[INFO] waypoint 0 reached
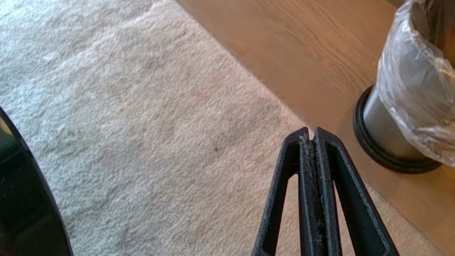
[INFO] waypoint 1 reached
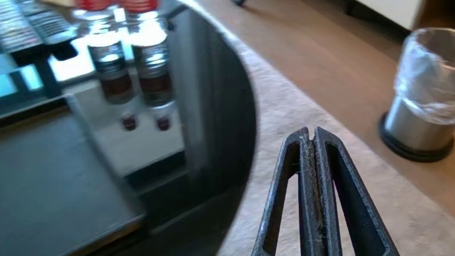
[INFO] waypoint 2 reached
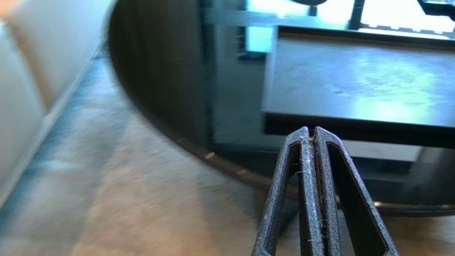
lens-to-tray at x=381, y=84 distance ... 606 mm
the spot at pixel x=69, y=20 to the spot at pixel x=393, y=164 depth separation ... 617 mm
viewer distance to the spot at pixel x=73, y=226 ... 962 mm
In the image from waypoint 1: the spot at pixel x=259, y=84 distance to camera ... 1350 mm
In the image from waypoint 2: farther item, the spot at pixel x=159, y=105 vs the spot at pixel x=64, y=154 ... the spot at pixel x=64, y=154
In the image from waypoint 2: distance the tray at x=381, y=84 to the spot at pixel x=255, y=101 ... 202 mm
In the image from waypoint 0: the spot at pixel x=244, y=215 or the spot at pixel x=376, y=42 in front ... the spot at pixel x=244, y=215
